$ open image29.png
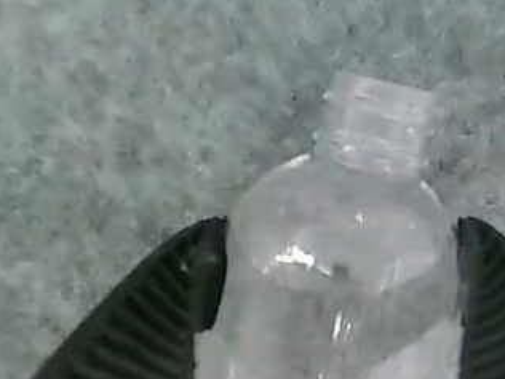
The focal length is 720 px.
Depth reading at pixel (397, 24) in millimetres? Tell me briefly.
138 millimeters or so.
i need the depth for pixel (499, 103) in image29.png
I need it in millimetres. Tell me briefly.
It's about 145 millimeters away.
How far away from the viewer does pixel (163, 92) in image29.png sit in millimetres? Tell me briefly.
Maybe 135 millimeters.
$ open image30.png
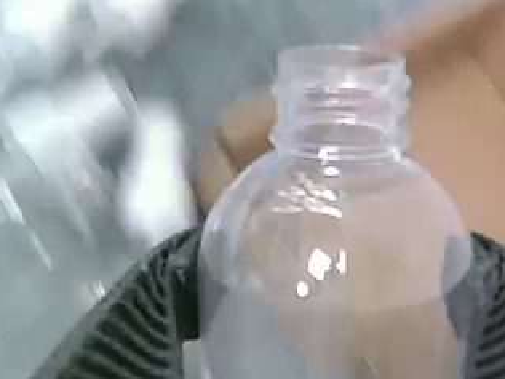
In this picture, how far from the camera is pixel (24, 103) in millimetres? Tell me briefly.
268 millimeters, roughly.
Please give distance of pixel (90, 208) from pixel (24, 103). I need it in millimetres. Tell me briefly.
It comes to 44 millimeters.
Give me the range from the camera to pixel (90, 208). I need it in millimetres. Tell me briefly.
Roughly 264 millimeters.
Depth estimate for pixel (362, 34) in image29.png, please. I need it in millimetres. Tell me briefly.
Depth: 137 millimeters.
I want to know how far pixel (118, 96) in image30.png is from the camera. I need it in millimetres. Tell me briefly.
The depth is 278 millimeters.
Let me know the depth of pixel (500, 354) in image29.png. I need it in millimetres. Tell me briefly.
97 millimeters or so.
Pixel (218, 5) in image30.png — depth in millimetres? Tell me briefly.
Somewhere near 304 millimeters.
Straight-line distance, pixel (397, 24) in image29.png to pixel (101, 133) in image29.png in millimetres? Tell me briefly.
Roughly 59 millimeters in a straight line.
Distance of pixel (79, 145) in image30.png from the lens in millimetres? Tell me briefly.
269 millimeters from the camera.
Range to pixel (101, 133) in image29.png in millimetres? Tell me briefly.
Roughly 136 millimeters.
